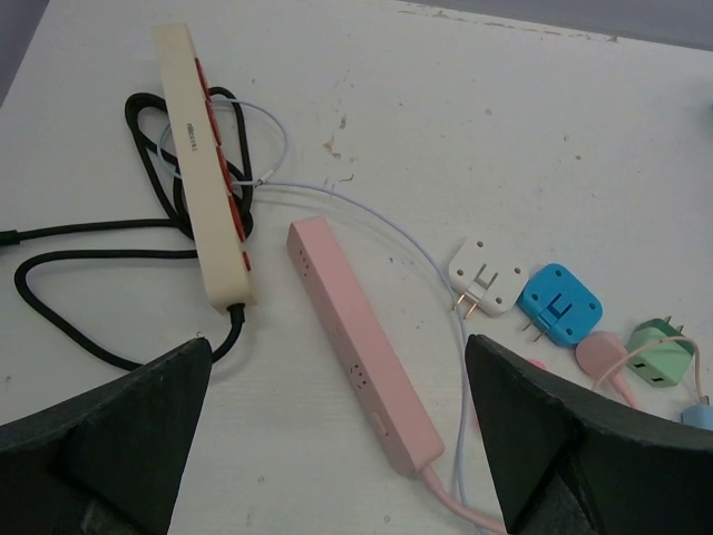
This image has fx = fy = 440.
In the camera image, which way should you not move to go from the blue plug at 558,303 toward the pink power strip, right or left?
right

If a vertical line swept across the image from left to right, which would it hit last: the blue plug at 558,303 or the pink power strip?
the blue plug

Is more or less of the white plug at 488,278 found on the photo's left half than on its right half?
less

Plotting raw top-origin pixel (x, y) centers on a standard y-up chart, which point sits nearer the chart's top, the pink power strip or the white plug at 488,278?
the pink power strip

